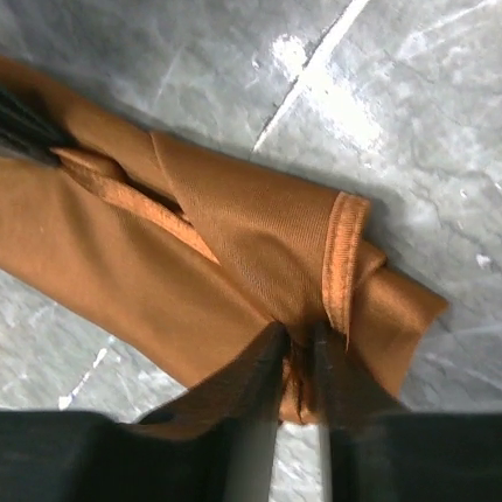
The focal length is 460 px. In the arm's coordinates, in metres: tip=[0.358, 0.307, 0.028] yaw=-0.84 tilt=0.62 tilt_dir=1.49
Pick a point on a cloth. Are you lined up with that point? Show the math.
Cloth: pixel (182, 245)
Going straight down, the gripper lands at: (298, 334)
Gap right in the picture ≈ -0.046 m
Gap up in the picture ≈ 0.022 m
Picture right, in the arm's axes = (cos(yaw), sin(yaw)) = (cos(-0.84), sin(-0.84)) = (0.667, -0.745)
Picture up, in the arm's axes = (-sin(yaw), cos(yaw)) = (0.745, 0.667)
Move = gap right · picture right + gap up · picture up = -0.046 · (0.667, -0.745) + 0.022 · (0.745, 0.667) = (-0.014, 0.049) m
New position = tip + move = (0.358, 0.307) + (-0.014, 0.049) = (0.344, 0.356) m
Distance to move = √((-0.014)² + 0.049²) = 0.051 m
Lined up (within 0.02 m)? 0.051 ≥ 0.02, so no
